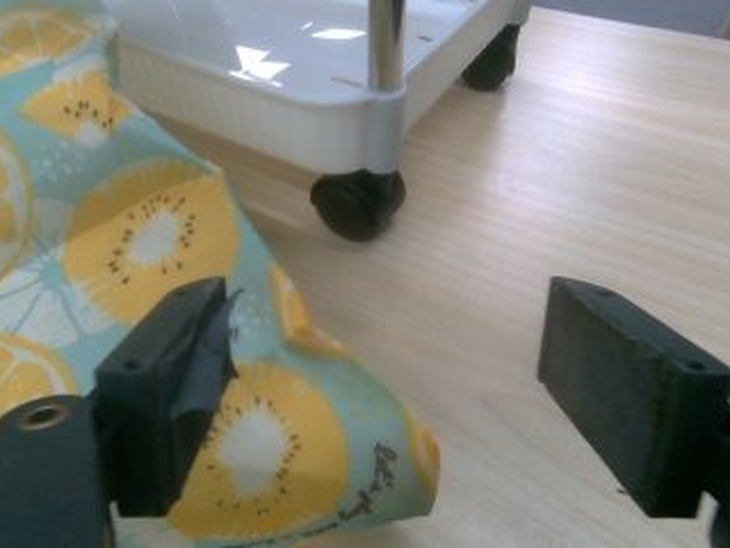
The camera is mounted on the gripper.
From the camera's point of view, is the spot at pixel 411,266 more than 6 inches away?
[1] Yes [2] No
1
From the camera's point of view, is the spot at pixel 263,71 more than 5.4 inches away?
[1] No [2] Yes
2
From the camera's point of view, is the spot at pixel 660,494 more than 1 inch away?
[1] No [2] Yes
2
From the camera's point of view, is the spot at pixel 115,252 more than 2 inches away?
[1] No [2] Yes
2
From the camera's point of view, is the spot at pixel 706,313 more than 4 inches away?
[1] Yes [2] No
1
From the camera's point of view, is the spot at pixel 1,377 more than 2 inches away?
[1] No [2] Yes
2
